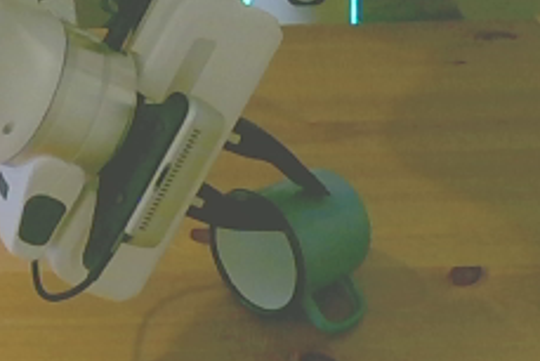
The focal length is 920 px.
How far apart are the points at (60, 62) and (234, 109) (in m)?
0.122
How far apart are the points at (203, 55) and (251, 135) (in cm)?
6.9
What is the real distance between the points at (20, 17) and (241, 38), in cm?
13.1
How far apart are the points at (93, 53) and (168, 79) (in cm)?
5.3
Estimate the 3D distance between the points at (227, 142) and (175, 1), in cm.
10.2
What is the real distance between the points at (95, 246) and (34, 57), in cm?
13.7
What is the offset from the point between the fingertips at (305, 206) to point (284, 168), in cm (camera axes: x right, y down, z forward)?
-1.9, -2.8, -3.3
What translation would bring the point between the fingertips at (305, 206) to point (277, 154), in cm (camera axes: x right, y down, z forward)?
-2.4, -3.7, -3.9
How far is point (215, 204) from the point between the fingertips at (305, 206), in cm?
7.6
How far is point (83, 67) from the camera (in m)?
0.485
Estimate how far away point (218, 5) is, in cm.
51.7
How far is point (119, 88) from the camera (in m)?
0.496
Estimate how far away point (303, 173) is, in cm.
59.4
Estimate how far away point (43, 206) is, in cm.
50.5
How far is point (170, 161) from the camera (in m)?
0.544
